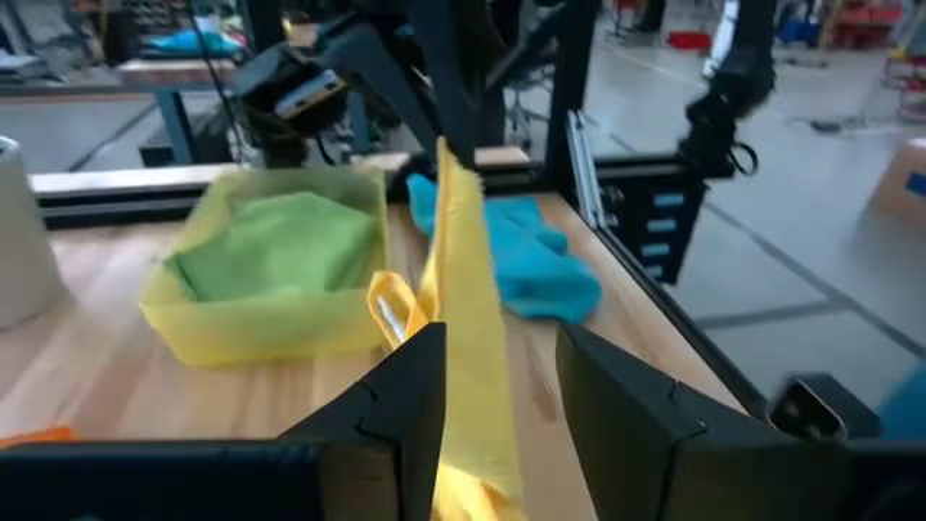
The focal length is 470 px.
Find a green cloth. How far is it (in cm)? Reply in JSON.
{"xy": [294, 245], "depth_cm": 46.5}
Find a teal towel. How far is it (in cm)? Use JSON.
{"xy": [547, 284], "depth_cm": 42.7}
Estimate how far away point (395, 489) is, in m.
0.058
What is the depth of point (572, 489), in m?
0.294
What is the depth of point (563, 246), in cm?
51.1
